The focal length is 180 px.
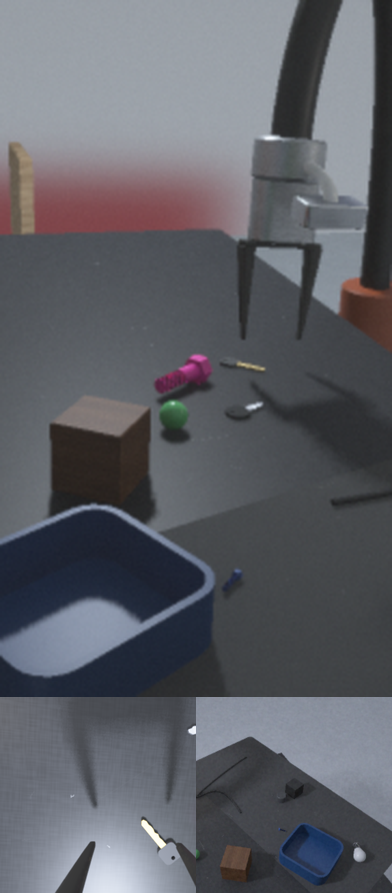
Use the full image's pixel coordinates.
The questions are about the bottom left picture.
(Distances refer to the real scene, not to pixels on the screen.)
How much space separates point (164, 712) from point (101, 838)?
0.412 feet

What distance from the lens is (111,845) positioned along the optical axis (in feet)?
0.566

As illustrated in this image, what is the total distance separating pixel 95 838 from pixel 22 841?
0.215 feet

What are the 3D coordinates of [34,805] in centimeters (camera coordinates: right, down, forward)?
(-5.5, 0.9, 17.1)

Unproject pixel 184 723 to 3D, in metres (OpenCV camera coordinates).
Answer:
(0.077, -0.063, 0.155)

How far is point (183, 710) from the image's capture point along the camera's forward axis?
0.154 m

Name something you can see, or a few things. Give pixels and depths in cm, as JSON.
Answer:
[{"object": "key", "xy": [164, 847], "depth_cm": 16.6}]

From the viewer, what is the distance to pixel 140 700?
15.5 centimetres

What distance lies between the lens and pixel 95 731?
6.31 inches

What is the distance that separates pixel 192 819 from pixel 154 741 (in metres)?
0.081

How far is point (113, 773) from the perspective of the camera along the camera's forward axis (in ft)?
0.538

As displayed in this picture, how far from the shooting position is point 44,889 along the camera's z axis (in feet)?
0.594

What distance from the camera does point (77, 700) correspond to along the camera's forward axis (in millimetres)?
158

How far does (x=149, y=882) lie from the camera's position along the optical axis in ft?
0.574
